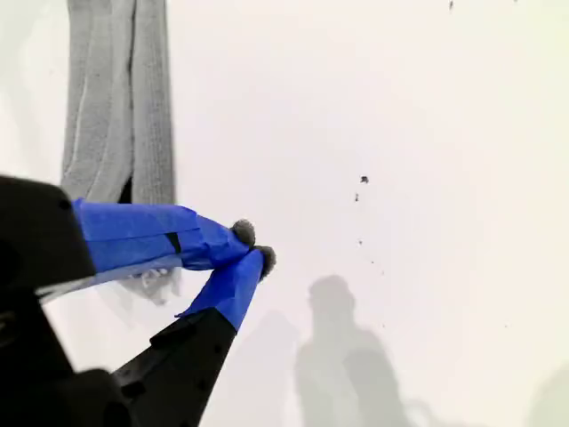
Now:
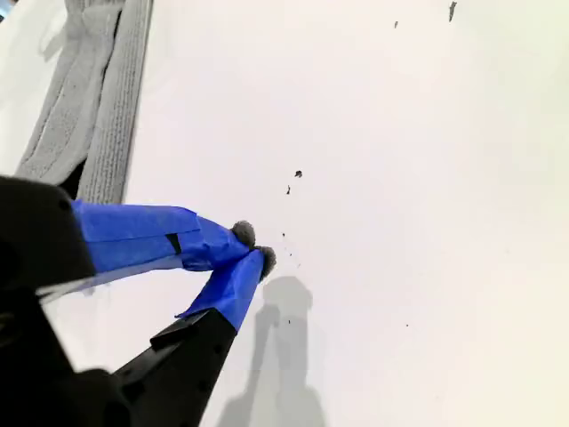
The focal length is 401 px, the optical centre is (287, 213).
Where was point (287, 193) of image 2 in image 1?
[356, 199]
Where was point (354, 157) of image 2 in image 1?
[423, 161]
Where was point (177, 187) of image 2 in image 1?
[232, 196]
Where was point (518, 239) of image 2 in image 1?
out of view
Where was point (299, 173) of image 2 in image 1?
[364, 178]
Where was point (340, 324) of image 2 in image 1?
[439, 327]
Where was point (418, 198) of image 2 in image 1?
[501, 203]
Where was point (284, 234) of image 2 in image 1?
[361, 242]
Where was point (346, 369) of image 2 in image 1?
[453, 368]
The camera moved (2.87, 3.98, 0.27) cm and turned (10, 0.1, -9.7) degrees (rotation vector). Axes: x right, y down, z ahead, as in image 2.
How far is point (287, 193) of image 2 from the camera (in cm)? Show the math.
Match in image 1: (356, 199)
Lens distortion: small
Without the rotation = (356, 199) rotated by (-10, -0.1, 9.7) degrees = (352, 281)
Shift in y = 281 - 193 = 88 px
Pixels from centre = 281 - 213 = 68 px
Depth = (focal length * move down - pixels from centre * move ahead) / shift = (401 * 3.98 - 68 * 0.27) / 88 = (1595.98 - 18.36) / 88 = 1577.62 / 88 = 17.9 cm
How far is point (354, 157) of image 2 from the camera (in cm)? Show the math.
Match in image 1: (423, 161)
Lens distortion: small
Without the rotation = (423, 161) rotated by (-10, -0.1, 9.7) degrees = (423, 254)
Shift in y = 254 - 157 = 97 px
Pixels from centre = 254 - 213 = 41 px
Depth = (focal length * move down - pixels from centre * move ahead) / shift = (401 * 3.98 - 41 * 0.27) / 97 = (1595.98 - 11.07) / 97 = 1584.91 / 97 = 16.3 cm
